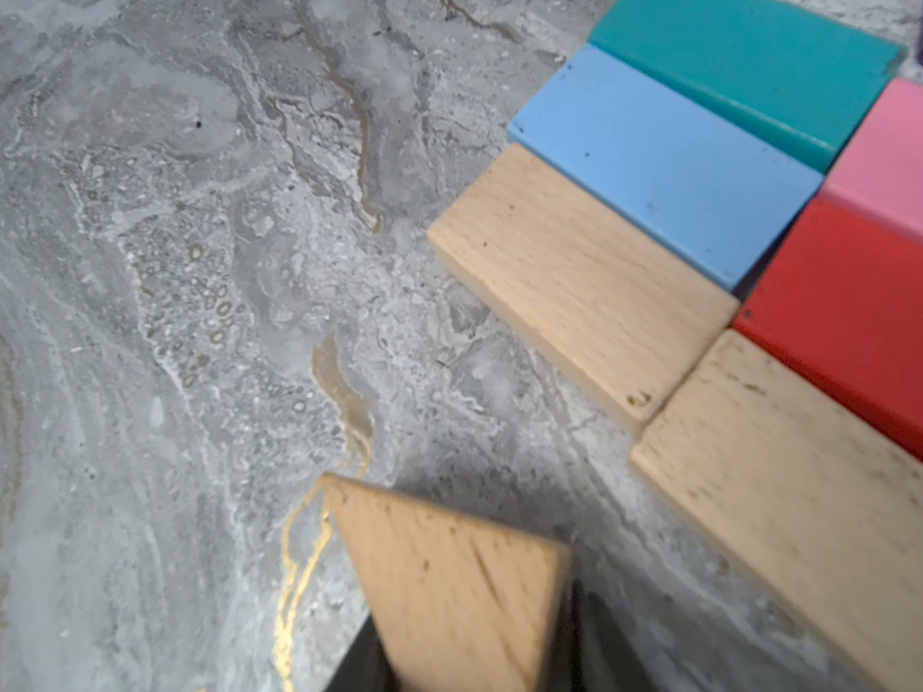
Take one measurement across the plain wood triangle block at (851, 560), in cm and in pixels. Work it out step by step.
True span ≈ 2.9 cm
Edge pixels: (806, 624), (920, 465)
Span in the image = √((920 - 806)² + (624 - 465)²) = 196 px
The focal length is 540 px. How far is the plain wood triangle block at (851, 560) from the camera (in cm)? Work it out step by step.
Depth = focal length × true span / span in the image = 540 × 2.9 / 196 = 8.0 cm
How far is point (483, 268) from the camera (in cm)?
10.8
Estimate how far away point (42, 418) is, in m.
0.133
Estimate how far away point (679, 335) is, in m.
0.097
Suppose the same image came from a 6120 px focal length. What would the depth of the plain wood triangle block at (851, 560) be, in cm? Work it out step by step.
Depth = focal length × true span / span in the image = 6120 × 2.9 / 196 = 90.6 cm
